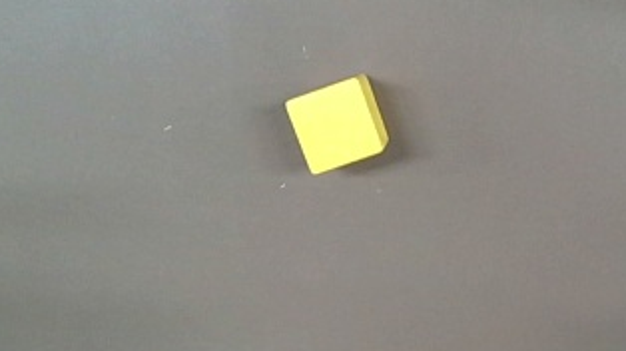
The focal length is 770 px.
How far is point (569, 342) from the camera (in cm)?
55.1
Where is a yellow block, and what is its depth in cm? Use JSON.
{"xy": [335, 124], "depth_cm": 47.7}
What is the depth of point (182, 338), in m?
0.570
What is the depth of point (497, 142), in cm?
52.2
